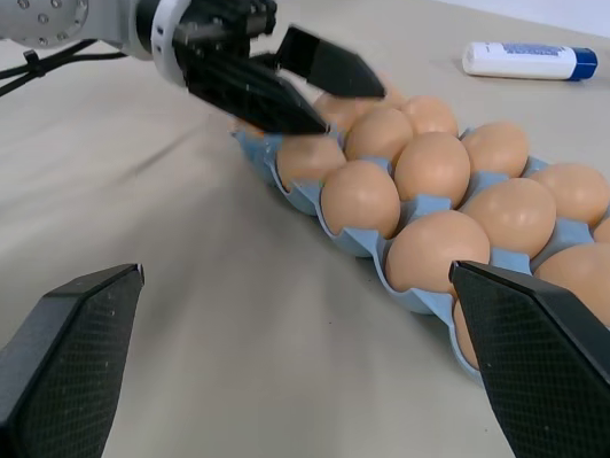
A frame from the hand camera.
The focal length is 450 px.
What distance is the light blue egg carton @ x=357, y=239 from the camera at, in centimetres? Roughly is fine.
~23 cm

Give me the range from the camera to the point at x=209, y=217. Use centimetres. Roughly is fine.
~30 cm

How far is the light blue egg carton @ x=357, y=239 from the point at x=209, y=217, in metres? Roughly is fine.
~0.11 m

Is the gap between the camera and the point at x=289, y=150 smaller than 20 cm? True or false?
False

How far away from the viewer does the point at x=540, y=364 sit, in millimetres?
~72 mm

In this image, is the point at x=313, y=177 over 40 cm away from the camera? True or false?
False

